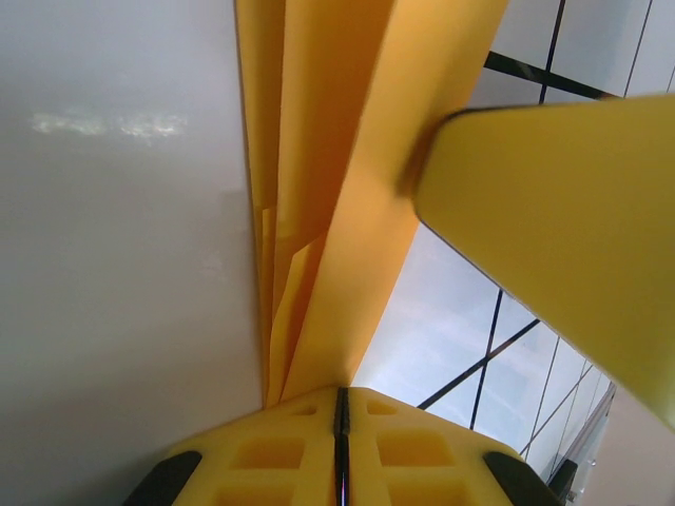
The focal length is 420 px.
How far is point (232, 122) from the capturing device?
0.192 ft

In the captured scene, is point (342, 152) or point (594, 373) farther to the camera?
point (594, 373)

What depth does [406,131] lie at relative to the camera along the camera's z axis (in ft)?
0.222

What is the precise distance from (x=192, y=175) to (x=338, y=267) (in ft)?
0.096

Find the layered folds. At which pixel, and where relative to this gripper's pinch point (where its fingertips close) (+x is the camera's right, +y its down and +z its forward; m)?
(317, 158), offset (-0.004, -0.049, -0.029)

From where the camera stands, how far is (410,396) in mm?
123

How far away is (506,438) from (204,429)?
7.67 inches

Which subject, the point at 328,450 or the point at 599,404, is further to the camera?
the point at 599,404

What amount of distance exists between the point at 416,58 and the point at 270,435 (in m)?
0.064

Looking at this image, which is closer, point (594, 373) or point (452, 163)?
point (452, 163)

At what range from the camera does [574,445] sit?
1.365 ft

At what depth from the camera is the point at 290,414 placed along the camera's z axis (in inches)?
2.98

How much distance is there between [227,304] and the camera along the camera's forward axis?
0.067m

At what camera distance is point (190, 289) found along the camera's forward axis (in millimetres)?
61

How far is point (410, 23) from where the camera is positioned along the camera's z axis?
0.057 metres

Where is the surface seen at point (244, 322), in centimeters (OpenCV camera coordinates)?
(-1.5, 1.1, 7.0)

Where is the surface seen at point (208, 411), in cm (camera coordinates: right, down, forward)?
(-2.2, 2.6, 7.0)
